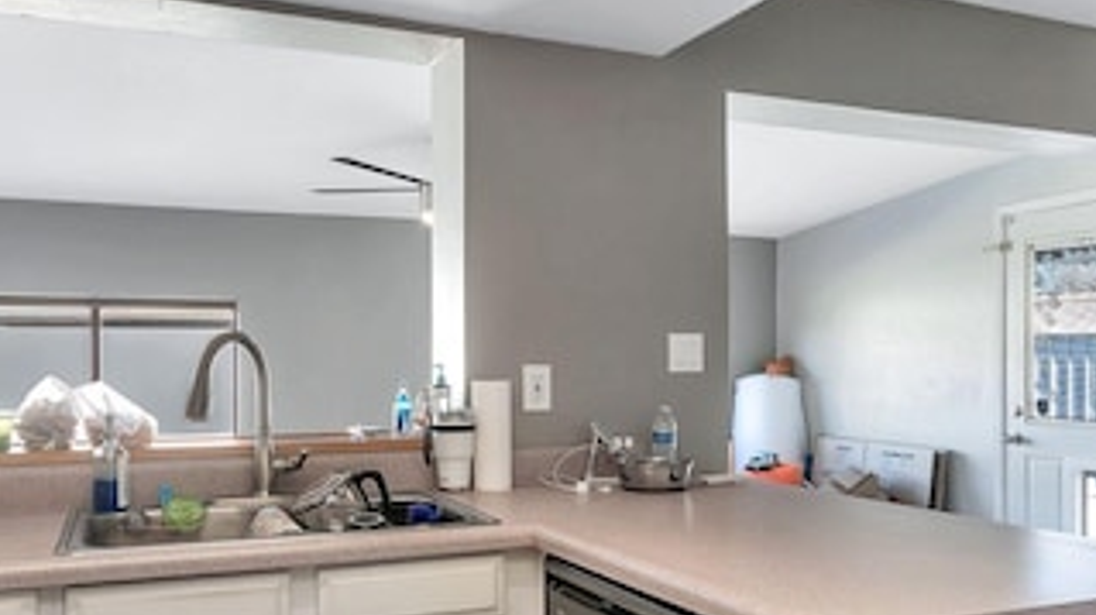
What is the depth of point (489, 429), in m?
2.38
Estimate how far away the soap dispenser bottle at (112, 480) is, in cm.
199.9
